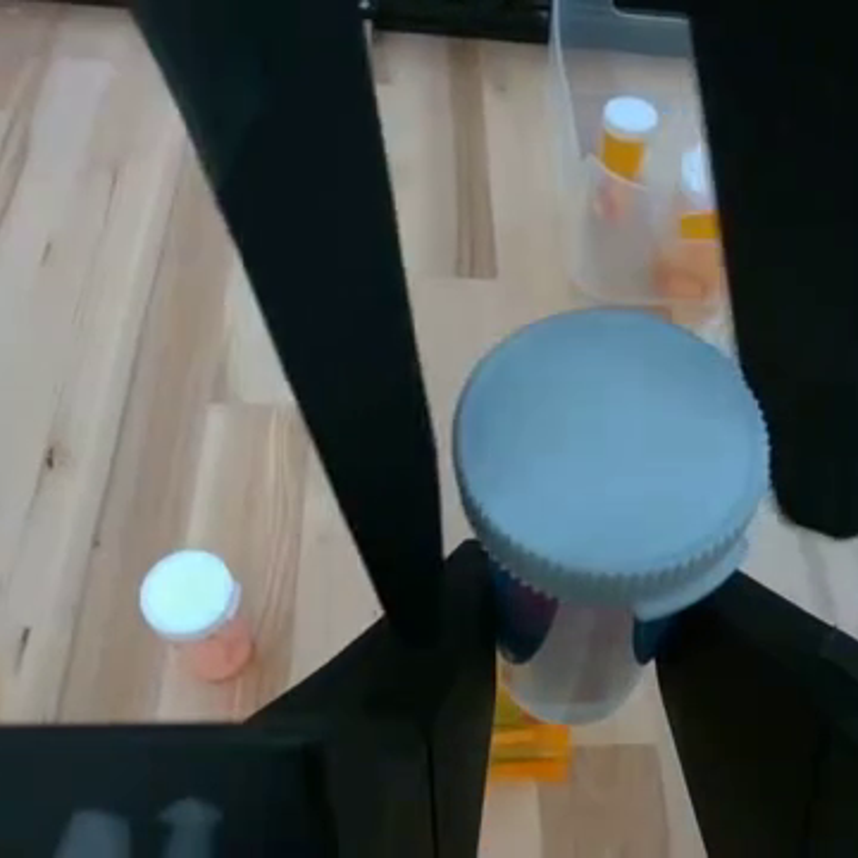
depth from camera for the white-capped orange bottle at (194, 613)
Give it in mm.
227 millimeters

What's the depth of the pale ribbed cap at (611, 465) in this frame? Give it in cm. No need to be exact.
6 centimeters

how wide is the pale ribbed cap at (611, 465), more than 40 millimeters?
no

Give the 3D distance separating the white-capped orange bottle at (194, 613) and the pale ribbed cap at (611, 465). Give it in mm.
199 millimeters

